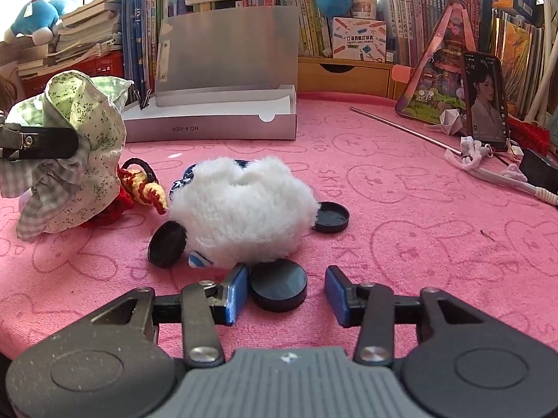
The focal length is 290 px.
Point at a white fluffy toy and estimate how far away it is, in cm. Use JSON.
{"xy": [243, 210], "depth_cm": 16.5}
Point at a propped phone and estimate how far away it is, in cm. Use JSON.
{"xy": [487, 101], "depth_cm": 36.4}
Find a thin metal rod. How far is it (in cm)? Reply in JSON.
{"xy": [402, 128], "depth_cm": 43.3}
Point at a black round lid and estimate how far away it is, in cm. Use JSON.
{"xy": [280, 288], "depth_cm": 14.8}
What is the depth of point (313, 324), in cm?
14.5
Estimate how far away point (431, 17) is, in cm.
52.0
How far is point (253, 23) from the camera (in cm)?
52.6
